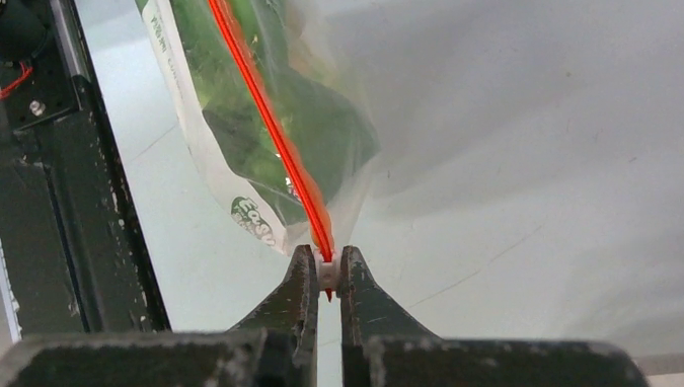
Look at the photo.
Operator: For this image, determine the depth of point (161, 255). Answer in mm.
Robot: 412 millimetres.
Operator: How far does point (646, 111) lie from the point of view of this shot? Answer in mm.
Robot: 434 millimetres.
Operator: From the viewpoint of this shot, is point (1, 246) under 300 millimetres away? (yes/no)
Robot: No.
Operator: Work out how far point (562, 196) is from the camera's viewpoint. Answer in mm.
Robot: 415 millimetres.
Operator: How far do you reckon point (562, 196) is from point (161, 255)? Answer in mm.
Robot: 386 millimetres.
